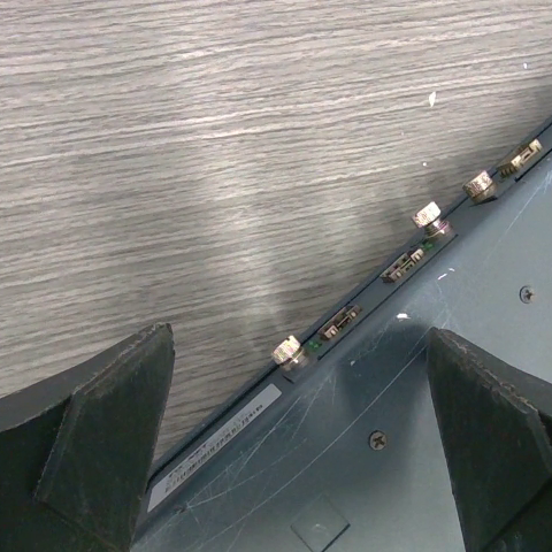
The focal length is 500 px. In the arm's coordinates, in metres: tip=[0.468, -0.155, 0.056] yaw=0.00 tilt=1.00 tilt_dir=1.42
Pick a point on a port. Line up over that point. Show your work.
Port: at (342, 319)
Going straight down, the gripper lands at: (291, 338)
Error right in the picture ≈ 0.017 m
Error up in the picture ≈ 0.006 m
Picture right, in the arm's axes = (cos(yaw), sin(yaw)) = (cos(0.00), sin(0.00)) = (1.000, 0.000)
Picture up, in the arm's axes = (-sin(yaw), cos(yaw)) = (0.000, 1.000)
Move = error right × picture right + error up × picture up = 0.017 × (1.000, 0.000) + 0.006 × (0.000, 1.000) = (0.017, 0.006) m
Target = tip + move = (0.468, -0.155) + (0.017, 0.006) = (0.485, -0.149) m
Distance to move = √(0.017² + 0.006²) = 0.018 m
Lined up before moving (within 0.02 m)? 0.018 < 0.02, so yes
